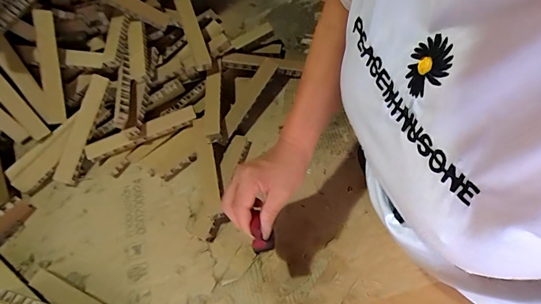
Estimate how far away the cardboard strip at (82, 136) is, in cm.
64.7
